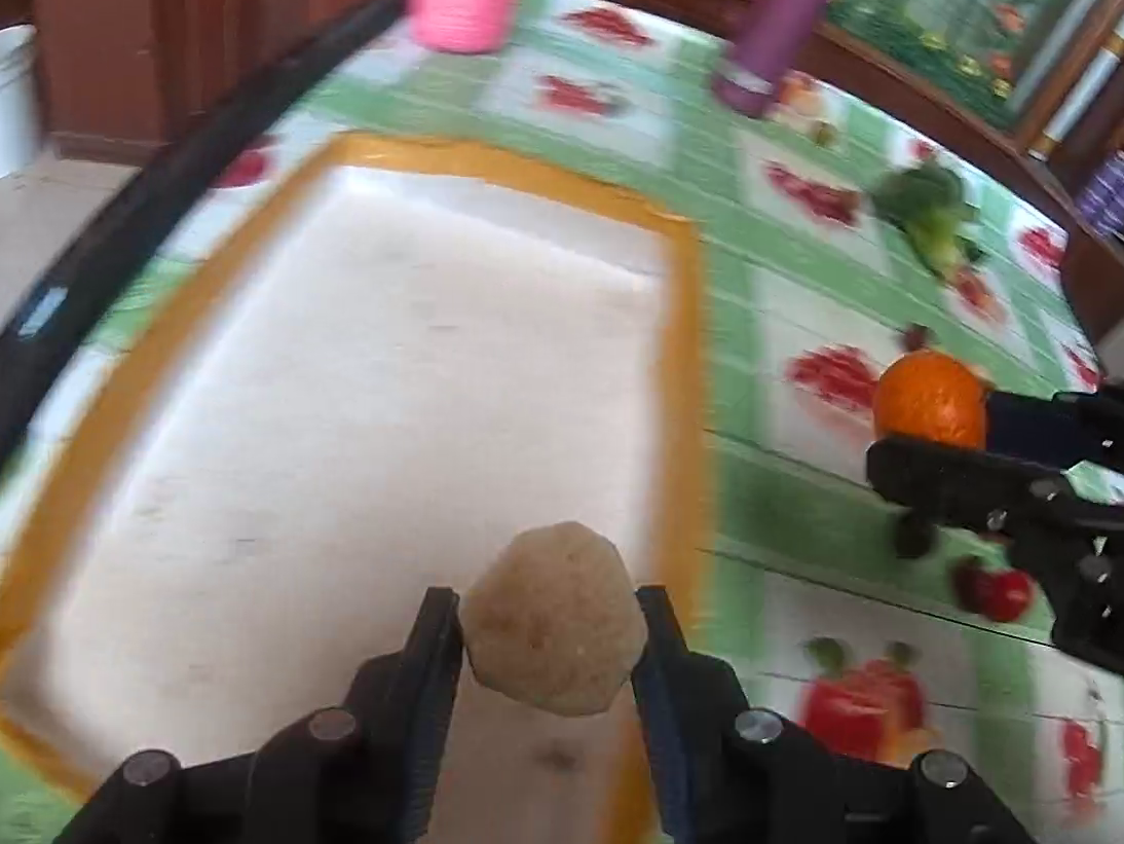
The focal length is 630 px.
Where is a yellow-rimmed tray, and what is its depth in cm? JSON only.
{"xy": [439, 349], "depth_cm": 25.2}
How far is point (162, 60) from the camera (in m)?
1.028
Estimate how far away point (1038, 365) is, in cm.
43.0
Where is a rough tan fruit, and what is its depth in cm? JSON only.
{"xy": [553, 622], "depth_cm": 9.9}
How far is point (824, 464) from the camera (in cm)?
28.0
